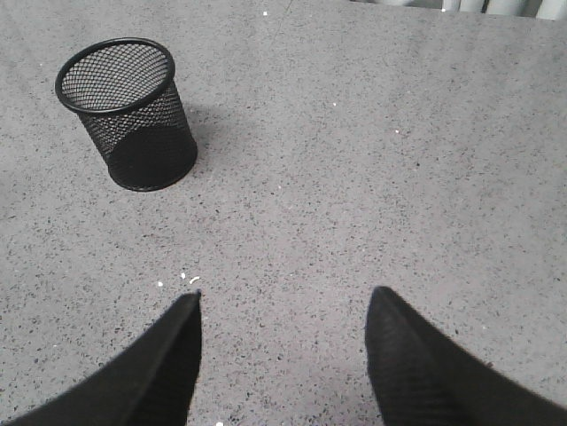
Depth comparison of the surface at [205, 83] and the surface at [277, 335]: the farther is the surface at [205, 83].
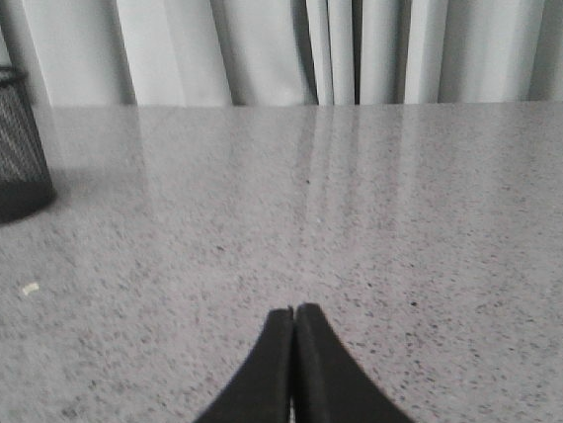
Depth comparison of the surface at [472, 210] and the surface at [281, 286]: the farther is the surface at [472, 210].
